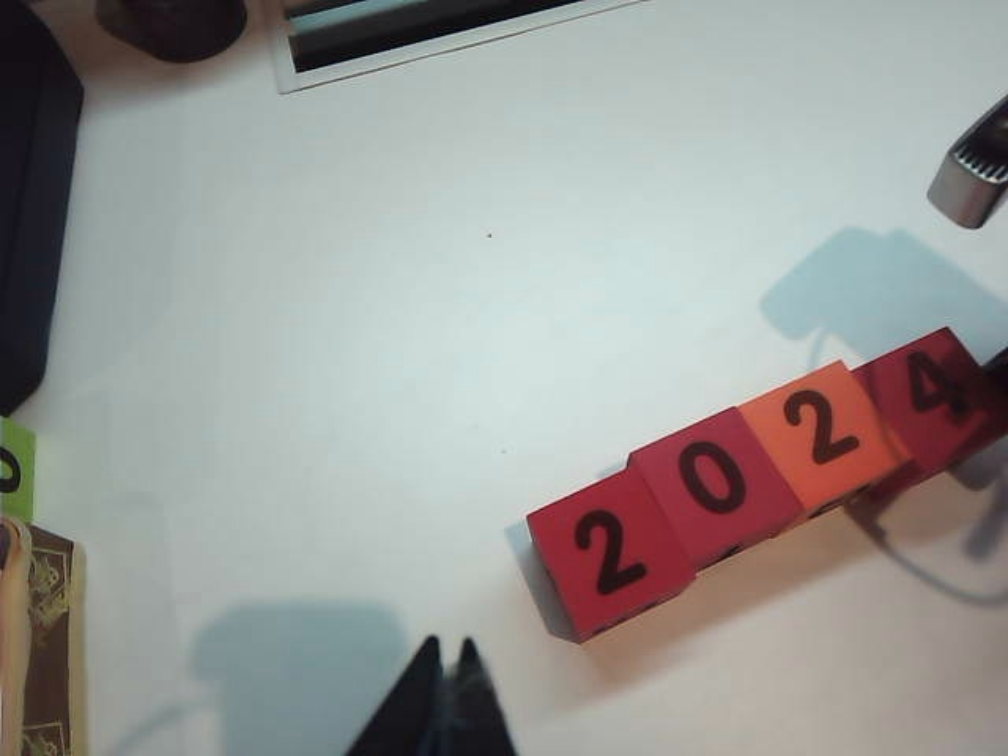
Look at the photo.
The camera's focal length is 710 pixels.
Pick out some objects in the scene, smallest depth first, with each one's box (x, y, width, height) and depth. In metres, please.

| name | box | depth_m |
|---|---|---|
| red number block | [526, 469, 169, 172] | 0.283 |
| red number block | [628, 408, 177, 162] | 0.292 |
| orange number block | [739, 361, 170, 157] | 0.300 |
| red number block | [854, 328, 154, 168] | 0.302 |
| brown patterned box | [0, 518, 87, 238] | 0.319 |
| green number block | [0, 417, 36, 106] | 0.359 |
| black box | [0, 0, 83, 414] | 0.422 |

